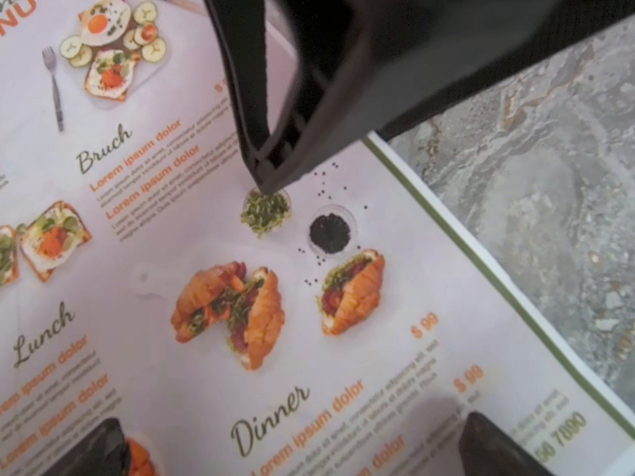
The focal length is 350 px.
[INFO] forward reach from the fingertips to the pale menu located at (59, 272): 4.3 centimeters.
[INFO] end effector lateral offset to the pale menu located at (59, 272): Left by 8.4 centimeters.
[INFO] Aim at the pale menu located at (59, 272) image vertical direction: Up.
